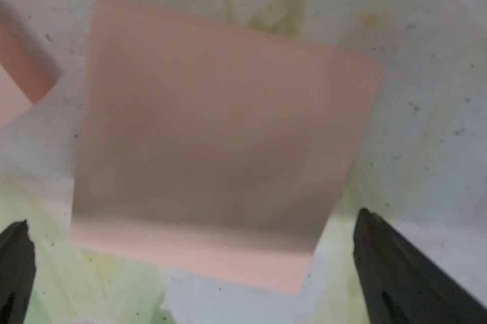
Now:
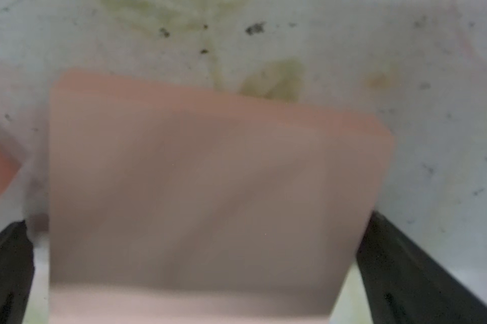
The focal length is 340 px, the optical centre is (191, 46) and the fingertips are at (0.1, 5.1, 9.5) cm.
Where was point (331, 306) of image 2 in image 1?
[317, 238]
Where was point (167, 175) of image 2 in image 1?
[182, 89]
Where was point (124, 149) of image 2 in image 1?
[148, 63]
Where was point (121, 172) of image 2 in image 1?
[144, 84]
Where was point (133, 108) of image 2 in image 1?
[158, 26]
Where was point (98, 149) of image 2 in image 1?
[125, 63]
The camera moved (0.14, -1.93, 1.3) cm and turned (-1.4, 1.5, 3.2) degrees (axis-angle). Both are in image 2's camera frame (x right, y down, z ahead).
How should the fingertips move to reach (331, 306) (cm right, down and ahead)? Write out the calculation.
In image 1: (317, 238)
Lens distortion: small
Corrected for the turn = (317, 238) rotated by (1.4, -1.5, -3.2) degrees = (315, 219)
Parallax in y = 219 - 306 = -87 px
Pixels from centre = 219 - 46 = 173 px
Depth = (focal length * move down - pixels from centre * move ahead) / parallax = (340 * (-1.93) - 173 * 1.3) / (-87) = (-656.2 - 224.9) / (-87) = -881.1 / (-87) = 10.1 cm
Right of the camera: about 4.2 cm
Down from the camera: about 7.2 cm
From the fingertips = (right, down, depth) - fingertips = (4.2, 7.2, 10.1) - (0.1, 5.1, 9.5) = (4.1, 2.1, 0.6) cm
If I closed now, would that point be between the fingertips? no
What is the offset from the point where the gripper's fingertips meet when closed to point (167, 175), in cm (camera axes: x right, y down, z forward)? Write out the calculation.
In image 1: (182, 89)
Lens distortion: small
Corrected for the turn = (182, 89) rotated by (1.4, -1.5, -3.2) degrees = (175, 81)
Parallax in y = 81 - 175 = -94 px
Pixels from centre = 81 - 46 = 35 px
Depth = (focal length * move down - pixels from centre * move ahead) / parallax = (340 * (-1.93) - 35 * 1.3) / (-94) = (-656.2 - 45.5) / (-94) = -701.7 / (-94) = 7.5 cm
Right of the camera: about -0.5 cm
Down from the camera: about 2.6 cm
From the fingertips = (right, down, depth) - fingertips = (-0.5, 2.6, 7.5) - (0.1, 5.1, 9.5) = (-0.6, -2.5, -2.0) cm
If I closed now, would that point be between the fingertips? no
